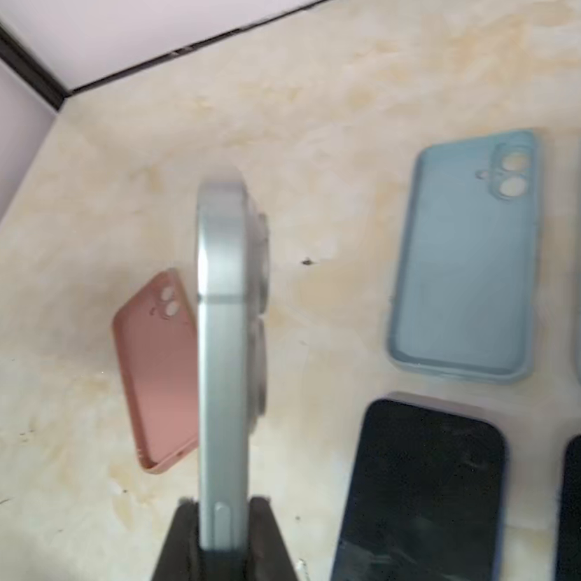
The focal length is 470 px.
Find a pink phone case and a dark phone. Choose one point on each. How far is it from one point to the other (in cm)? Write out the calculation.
Pink phone case: pixel (155, 319), depth ≈ 42.2 cm
Dark phone: pixel (416, 555), depth ≈ 22.5 cm
Offset in the image plane ≈ 17.5 cm
Depth offset = 42.2 − 22.5 = 19.7 cm
Distance = √(offset in the image plane² + depth offset²) = √(17.5² + 19.7²) = 26.4 cm
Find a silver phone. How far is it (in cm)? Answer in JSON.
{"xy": [229, 222], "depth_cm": 6.9}
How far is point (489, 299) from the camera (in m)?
0.27
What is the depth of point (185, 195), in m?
0.49
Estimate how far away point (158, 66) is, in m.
0.67
